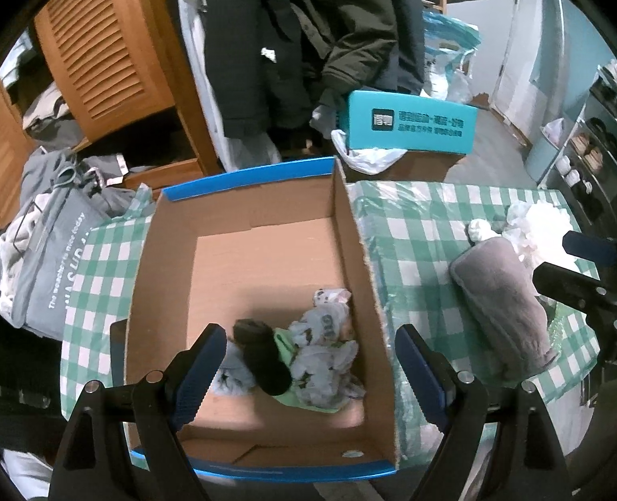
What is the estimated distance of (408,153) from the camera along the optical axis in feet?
1.718

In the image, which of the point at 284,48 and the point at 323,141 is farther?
the point at 323,141

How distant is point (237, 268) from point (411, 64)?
54.7 centimetres

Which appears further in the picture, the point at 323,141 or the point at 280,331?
the point at 323,141

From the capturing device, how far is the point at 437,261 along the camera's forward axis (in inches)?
12.23

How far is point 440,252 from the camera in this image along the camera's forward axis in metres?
0.319

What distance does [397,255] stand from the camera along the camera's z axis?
1.007 ft

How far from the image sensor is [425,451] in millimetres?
177

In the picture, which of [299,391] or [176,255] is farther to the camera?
[176,255]

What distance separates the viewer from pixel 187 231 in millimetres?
327

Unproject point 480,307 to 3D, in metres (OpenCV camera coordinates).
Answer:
(0.221, 0.072, 0.253)

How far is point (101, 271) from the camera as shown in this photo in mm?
341

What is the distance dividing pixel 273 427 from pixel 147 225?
1.253 feet

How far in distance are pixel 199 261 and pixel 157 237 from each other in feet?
0.309

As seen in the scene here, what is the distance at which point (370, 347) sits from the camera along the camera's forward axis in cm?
19.6

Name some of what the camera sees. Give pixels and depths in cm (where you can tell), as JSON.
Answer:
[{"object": "grey roll", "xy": [502, 309], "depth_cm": 23.3}, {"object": "box", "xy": [354, 245]}]

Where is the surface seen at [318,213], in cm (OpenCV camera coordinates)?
(1.5, -5.2, 34.3)

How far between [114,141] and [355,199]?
37.51 inches
